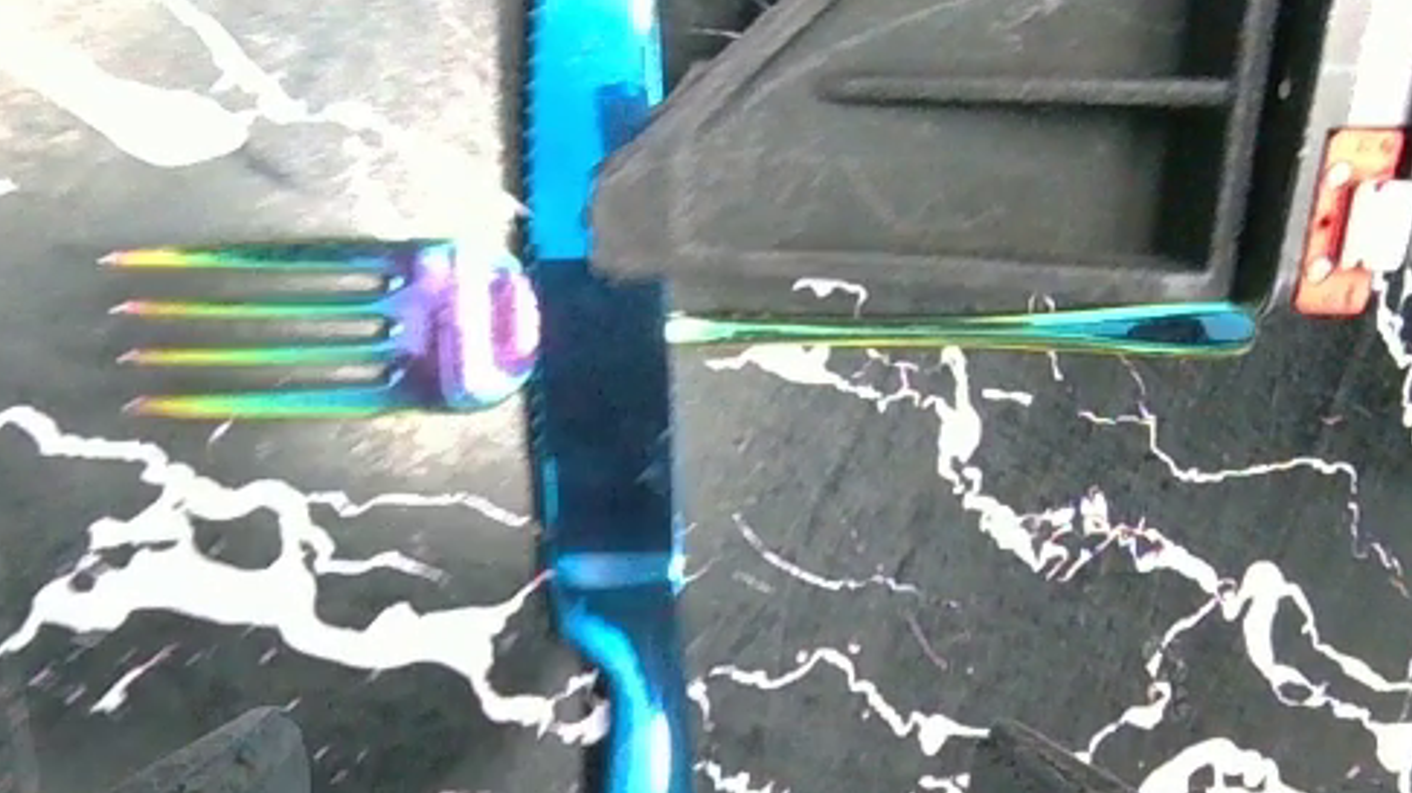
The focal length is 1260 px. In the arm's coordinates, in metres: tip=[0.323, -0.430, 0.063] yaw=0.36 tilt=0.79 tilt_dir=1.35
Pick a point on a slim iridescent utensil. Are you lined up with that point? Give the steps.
Slim iridescent utensil: at (361, 329)
Going straight down, the gripper lands at: (485, 634)
Gap right in the picture ≈ -0.017 m
Gap up in the picture ≈ 0.045 m
Picture right, in the arm's axes = (cos(yaw), sin(yaw)) = (cos(0.36), sin(0.36)) = (0.936, 0.352)
Picture up, in the arm's axes = (-sin(yaw), cos(yaw)) = (-0.352, 0.936)
Move = gap right × picture right + gap up × picture up = -0.017 × (0.936, 0.352) + 0.045 × (-0.352, 0.936) = (-0.032, 0.036) m
Target = tip + move = (0.323, -0.430) + (-0.032, 0.036) = (0.291, -0.394) m
Distance to move = √((-0.032)² + 0.036²) = 0.048 m
Lined up (within 0.02 m)? 0.048 ≥ 0.02, so no
